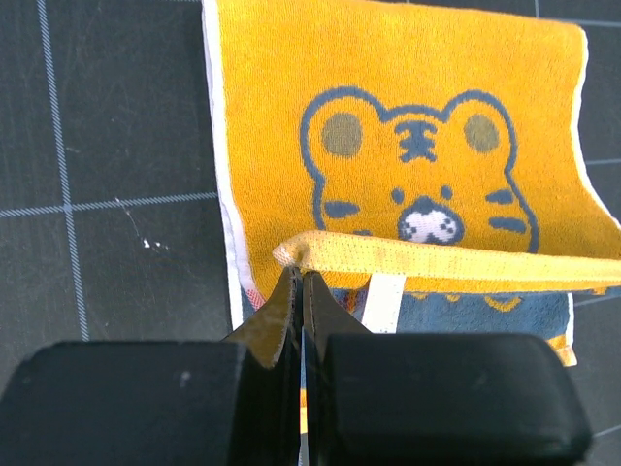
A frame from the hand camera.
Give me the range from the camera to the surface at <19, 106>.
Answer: About 186 mm
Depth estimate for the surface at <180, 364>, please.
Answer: About 33 mm
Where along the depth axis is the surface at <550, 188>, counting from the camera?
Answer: About 266 mm
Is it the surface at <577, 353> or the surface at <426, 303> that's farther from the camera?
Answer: The surface at <577, 353>
